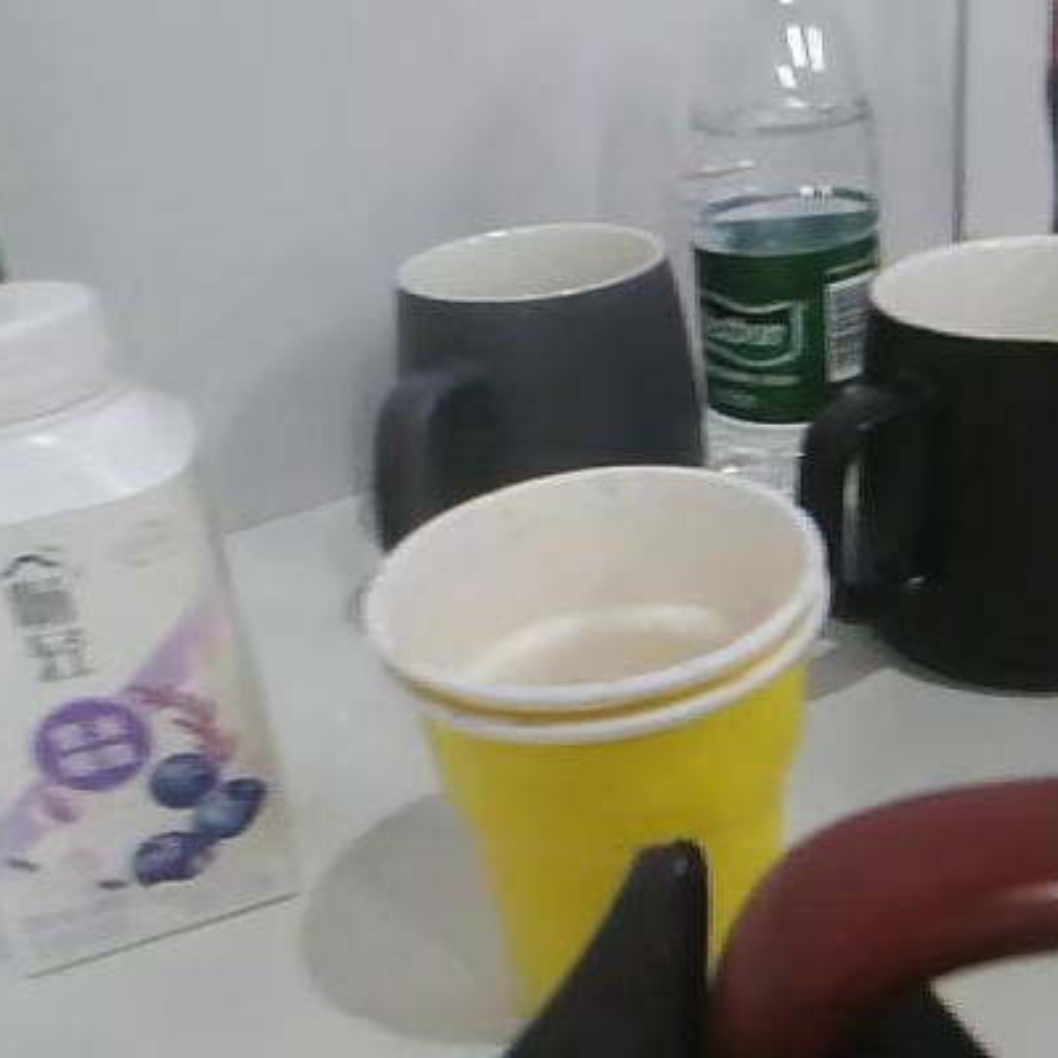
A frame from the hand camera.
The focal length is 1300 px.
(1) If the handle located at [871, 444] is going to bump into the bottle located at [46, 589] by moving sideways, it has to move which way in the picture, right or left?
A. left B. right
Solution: A
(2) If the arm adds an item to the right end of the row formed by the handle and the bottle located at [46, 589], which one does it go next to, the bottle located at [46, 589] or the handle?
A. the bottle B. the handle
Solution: B
